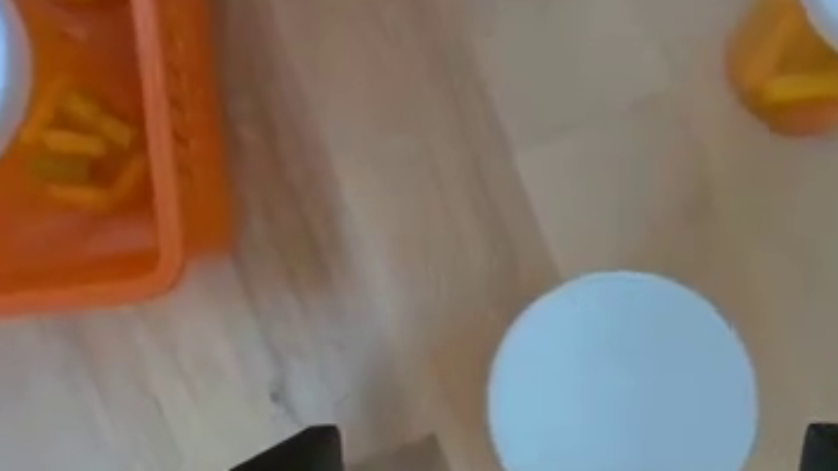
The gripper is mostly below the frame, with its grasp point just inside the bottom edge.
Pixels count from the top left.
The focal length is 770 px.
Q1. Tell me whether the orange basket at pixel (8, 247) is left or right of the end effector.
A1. left

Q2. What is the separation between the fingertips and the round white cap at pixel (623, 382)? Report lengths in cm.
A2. approx. 2.2 cm

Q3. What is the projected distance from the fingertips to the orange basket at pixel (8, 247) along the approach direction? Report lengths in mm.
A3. approx. 96 mm

